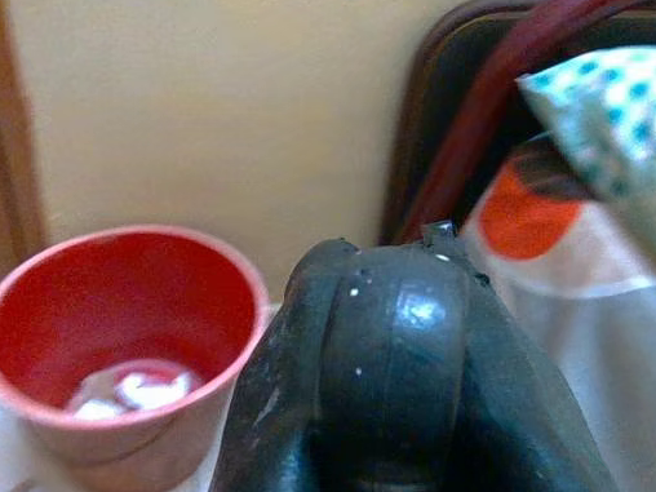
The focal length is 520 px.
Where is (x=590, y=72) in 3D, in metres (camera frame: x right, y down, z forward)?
(0.235, -0.155, 0.460)

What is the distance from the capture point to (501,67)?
51.1 centimetres

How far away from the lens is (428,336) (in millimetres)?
58

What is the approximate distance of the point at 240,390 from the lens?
6.8 centimetres

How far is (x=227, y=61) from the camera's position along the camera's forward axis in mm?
575

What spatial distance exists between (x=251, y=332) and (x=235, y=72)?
0.31 m

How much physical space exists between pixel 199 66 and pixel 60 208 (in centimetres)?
27.5

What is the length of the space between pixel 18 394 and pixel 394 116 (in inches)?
20.59

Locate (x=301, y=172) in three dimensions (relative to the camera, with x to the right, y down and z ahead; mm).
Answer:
(-36, -100, 715)

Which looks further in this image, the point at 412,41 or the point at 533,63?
the point at 412,41

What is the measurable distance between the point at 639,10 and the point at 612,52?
0.07 meters

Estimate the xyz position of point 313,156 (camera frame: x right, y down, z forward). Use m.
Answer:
(-0.020, -0.119, 0.700)

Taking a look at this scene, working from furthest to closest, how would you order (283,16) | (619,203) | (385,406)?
(283,16) → (619,203) → (385,406)

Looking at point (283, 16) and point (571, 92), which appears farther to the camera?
point (283, 16)

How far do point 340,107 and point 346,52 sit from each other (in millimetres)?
74

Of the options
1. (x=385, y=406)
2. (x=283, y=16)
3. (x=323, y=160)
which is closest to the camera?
(x=385, y=406)

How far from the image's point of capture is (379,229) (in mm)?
795

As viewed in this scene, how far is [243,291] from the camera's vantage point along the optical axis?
700 mm

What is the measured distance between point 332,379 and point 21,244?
30.34 inches

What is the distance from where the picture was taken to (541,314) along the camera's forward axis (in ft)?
1.61

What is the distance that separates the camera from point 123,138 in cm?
62.6

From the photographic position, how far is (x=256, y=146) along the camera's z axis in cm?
66.7

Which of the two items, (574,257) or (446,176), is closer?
(574,257)
